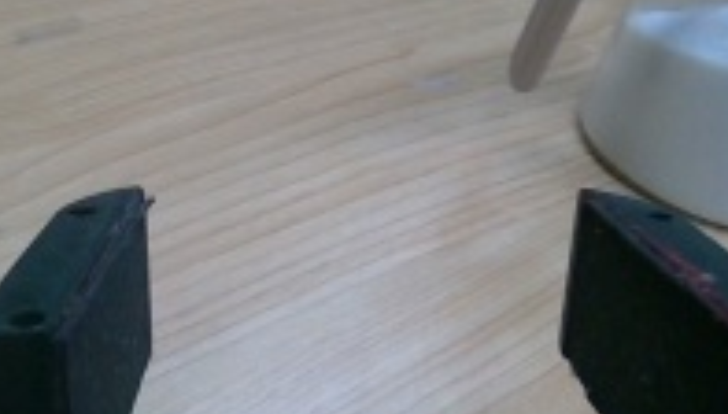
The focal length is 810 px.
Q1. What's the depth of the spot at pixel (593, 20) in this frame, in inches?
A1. around 13 inches

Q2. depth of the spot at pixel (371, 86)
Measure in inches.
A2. around 10 inches

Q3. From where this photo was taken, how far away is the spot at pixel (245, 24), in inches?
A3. around 11 inches

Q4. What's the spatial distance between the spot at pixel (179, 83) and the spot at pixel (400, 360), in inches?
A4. around 4 inches

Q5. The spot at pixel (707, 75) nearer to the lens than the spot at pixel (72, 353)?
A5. nope

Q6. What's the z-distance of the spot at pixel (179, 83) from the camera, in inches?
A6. around 9 inches

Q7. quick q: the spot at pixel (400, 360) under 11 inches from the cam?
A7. yep

